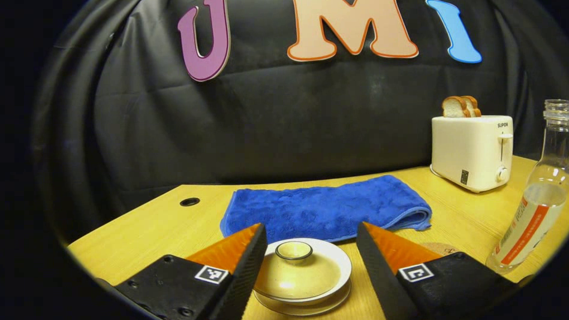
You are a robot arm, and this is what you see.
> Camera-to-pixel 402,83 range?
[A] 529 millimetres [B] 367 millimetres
B
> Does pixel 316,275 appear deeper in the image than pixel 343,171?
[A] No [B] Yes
A
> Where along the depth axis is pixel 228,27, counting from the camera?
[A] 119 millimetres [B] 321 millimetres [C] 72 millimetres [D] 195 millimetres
B
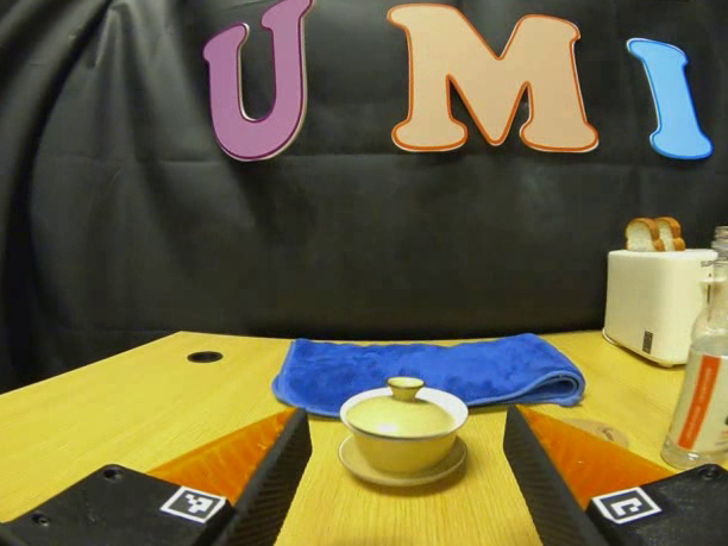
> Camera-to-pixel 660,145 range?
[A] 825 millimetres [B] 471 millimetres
B
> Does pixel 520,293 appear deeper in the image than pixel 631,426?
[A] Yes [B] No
A
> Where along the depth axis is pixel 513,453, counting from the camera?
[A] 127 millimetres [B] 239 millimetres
A
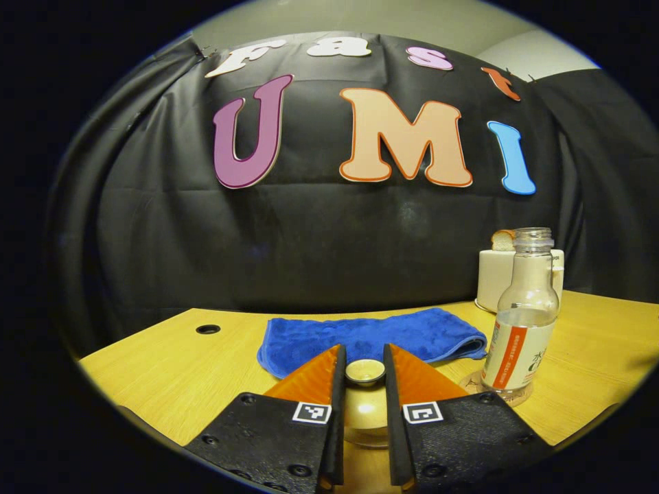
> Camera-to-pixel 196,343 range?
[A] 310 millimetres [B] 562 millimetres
A
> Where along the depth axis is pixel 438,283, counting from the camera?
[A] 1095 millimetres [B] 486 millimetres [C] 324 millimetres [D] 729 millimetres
B
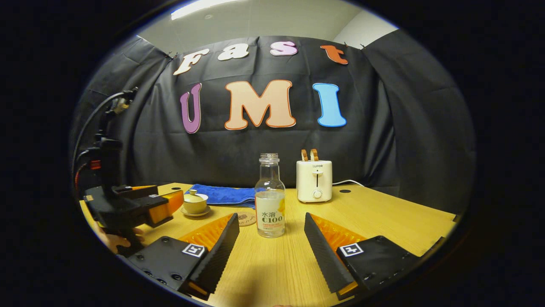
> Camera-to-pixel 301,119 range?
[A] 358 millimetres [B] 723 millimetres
B
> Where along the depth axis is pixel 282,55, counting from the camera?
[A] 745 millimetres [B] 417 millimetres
A
